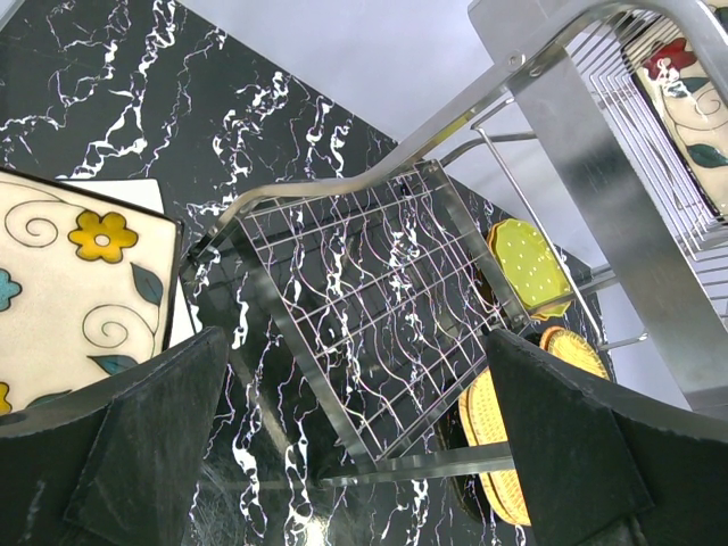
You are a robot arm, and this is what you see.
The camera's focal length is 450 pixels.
Operator: What's the fingertip-to-target distance if the target is the flower-patterned plate at (89, 258) in mm? No need to be exact. Use a full sentence.
Robot: The flower-patterned plate at (89, 258) sits 305 mm from the gripper's fingertips.
